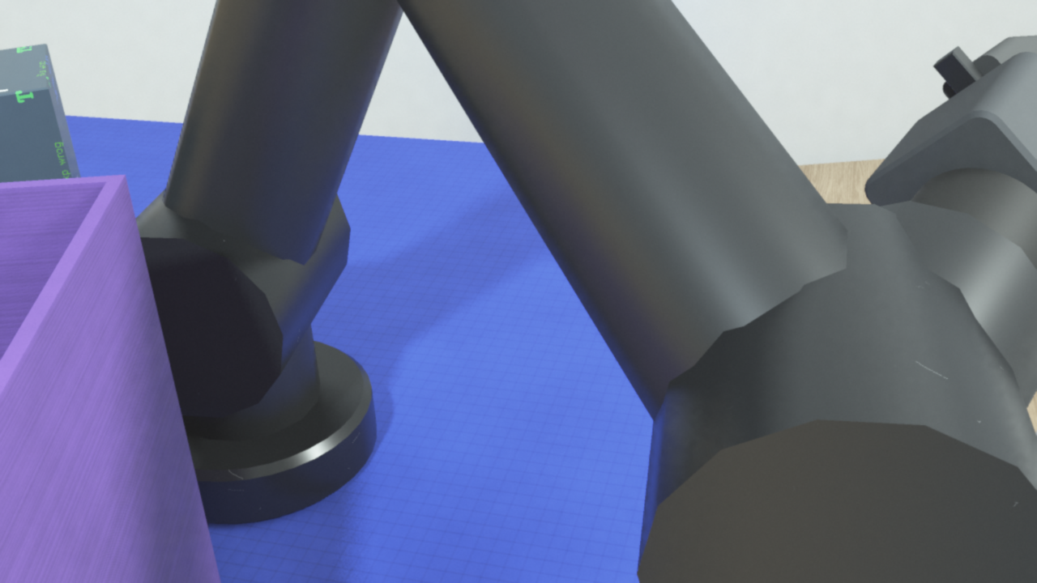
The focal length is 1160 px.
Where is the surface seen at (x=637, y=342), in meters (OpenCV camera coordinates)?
(0.033, 0.014, 0.323)

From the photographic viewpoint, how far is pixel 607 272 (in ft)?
1.079

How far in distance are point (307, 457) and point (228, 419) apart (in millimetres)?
45

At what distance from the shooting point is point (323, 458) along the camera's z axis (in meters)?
0.588

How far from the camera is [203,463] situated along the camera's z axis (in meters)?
0.577

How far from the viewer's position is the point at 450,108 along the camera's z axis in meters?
2.942

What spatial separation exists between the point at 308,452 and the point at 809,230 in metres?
0.342

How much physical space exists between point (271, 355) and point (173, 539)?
10.7 centimetres

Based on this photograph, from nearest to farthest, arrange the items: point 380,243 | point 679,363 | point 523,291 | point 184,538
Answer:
point 679,363 < point 184,538 < point 523,291 < point 380,243

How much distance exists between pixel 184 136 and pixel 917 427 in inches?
14.89

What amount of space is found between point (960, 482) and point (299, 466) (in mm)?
389

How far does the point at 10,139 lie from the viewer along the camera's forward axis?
0.545 metres

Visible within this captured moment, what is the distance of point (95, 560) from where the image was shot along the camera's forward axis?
37.0cm

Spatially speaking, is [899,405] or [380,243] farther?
[380,243]

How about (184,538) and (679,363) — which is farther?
(184,538)

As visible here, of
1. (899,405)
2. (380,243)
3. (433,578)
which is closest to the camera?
(899,405)

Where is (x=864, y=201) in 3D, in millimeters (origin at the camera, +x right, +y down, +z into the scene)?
(870, -227, 2900)

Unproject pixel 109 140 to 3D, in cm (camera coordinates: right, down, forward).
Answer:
(-37.3, -13.8, 105.5)

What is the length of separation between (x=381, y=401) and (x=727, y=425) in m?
0.433

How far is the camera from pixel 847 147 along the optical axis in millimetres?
3092

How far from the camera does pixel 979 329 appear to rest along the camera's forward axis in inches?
12.01

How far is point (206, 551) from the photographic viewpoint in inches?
20.12

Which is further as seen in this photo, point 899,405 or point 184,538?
point 184,538
